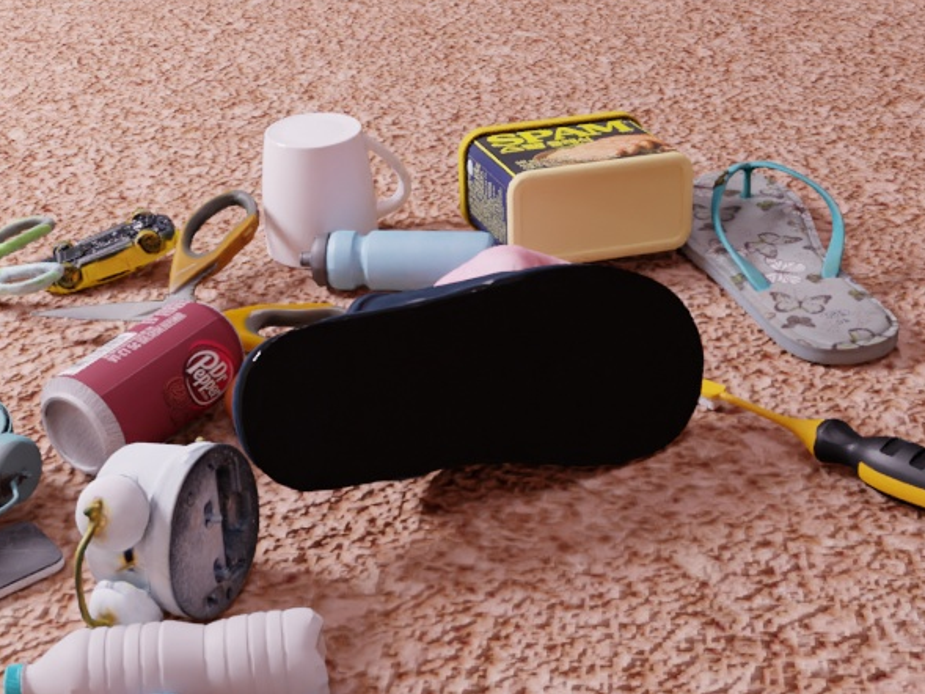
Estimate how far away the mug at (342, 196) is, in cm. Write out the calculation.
Edges: (299, 114), (299, 266)
Real size across the view ≈ 10.8 cm
Size in pixels = 266 - 114 = 152 px
Focal length ≈ 1440 px
Depth = focal length × real size / size in pixels = 1440 × 10.8 / 152 = 102.3 cm
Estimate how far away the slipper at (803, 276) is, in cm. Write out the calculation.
Edges: (703, 173), (889, 353)
Real size across the view ≈ 17.0 cm
Size in pixels = √((889 - 703)² + (353 - 173)²) = 259 px
Depth = focal length × real size / size in pixels = 1440 × 17.0 / 259 = 94.5 cm
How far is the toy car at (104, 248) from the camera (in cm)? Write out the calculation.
Edges: (48, 287), (174, 238)
Real size across the view ≈ 9.5 cm
Size in pixels = √((174 - 48)² + (287 - 238)²) = 135 px
Depth = focal length × real size / size in pixels = 1440 × 9.5 / 135 = 101.3 cm
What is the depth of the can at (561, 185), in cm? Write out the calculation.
Edges: (459, 203), (693, 175)
Real size across the view ≈ 16.1 cm
Size in pixels = √((693 - 459)² + (203 - 175)²) = 236 px
Depth = focal length × real size / size in pixels = 1440 × 16.1 / 236 = 98.2 cm
